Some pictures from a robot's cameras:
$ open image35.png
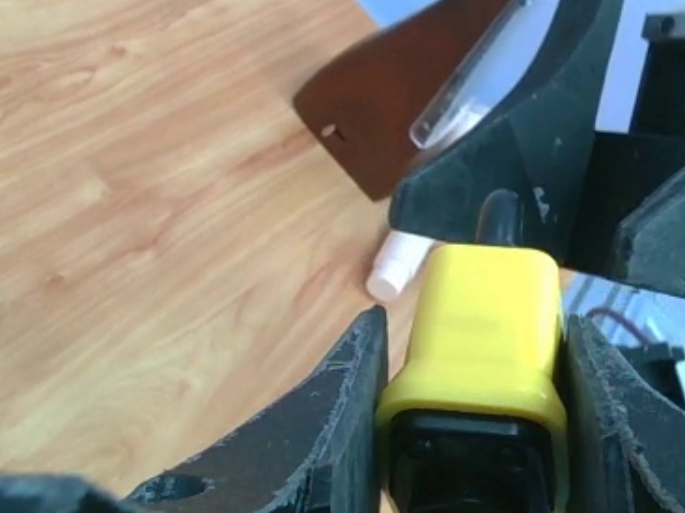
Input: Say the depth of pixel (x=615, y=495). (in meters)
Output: 0.087
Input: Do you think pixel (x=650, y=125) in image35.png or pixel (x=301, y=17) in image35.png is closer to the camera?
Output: pixel (x=650, y=125) in image35.png
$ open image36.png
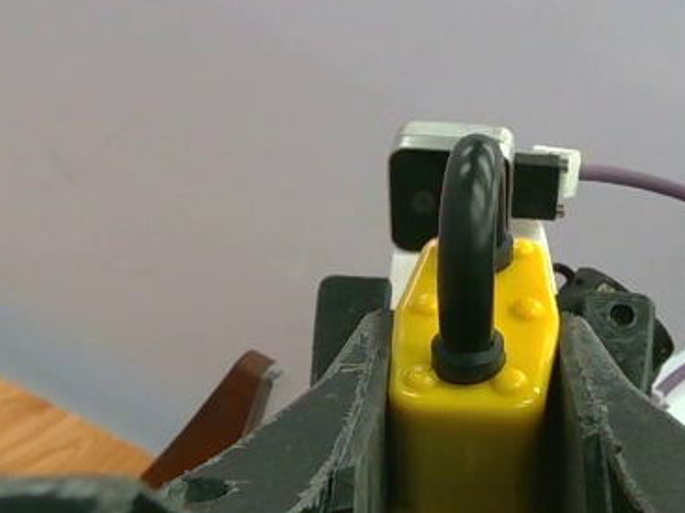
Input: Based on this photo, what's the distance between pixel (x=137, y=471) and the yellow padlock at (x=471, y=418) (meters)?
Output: 0.753
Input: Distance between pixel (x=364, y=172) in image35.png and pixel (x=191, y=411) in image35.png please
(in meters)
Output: 0.239
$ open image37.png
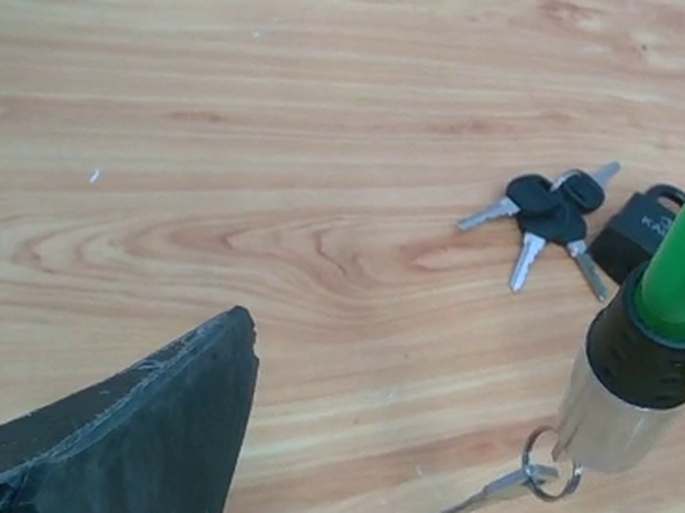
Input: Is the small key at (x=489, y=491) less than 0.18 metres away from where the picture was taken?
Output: No.
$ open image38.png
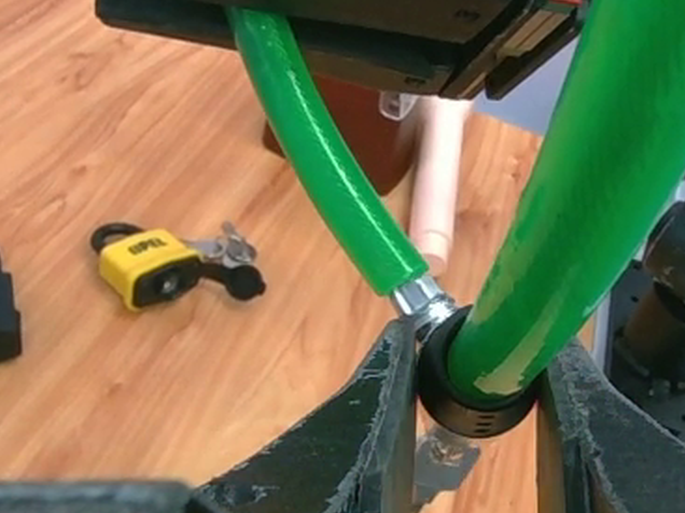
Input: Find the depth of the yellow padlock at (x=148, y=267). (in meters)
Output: 0.484
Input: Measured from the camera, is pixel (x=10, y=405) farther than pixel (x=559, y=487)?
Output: Yes.
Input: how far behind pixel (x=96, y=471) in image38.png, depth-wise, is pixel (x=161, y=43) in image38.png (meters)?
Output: 0.286
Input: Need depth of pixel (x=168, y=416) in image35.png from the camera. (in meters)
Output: 0.472
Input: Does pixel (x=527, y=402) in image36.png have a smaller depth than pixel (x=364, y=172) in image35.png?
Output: Yes.
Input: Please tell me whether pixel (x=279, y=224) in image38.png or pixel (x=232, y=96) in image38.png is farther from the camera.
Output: pixel (x=232, y=96) in image38.png
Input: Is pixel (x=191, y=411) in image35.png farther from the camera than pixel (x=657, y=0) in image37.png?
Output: No.
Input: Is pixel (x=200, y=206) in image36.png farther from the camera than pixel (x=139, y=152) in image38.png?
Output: Yes.
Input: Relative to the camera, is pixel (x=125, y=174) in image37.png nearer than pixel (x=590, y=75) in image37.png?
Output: Yes.
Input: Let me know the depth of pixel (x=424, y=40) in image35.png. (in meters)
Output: 0.563
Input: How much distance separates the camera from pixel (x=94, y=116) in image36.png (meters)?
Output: 0.865
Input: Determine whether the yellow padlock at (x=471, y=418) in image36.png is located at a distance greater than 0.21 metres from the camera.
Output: No.
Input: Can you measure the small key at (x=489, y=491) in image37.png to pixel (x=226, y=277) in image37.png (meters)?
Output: 0.135
